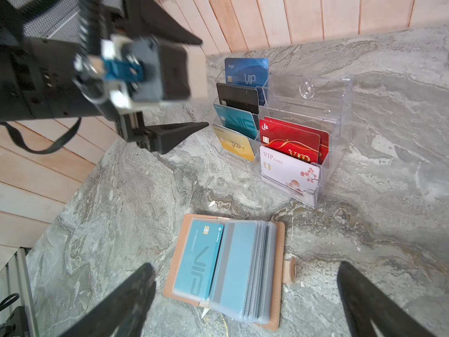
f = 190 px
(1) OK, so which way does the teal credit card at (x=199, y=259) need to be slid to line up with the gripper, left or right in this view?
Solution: right
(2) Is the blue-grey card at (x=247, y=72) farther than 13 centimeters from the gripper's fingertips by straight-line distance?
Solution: Yes.
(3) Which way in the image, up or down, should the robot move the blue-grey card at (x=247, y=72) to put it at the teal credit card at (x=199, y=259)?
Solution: down
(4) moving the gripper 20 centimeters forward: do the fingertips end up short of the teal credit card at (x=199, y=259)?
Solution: No.
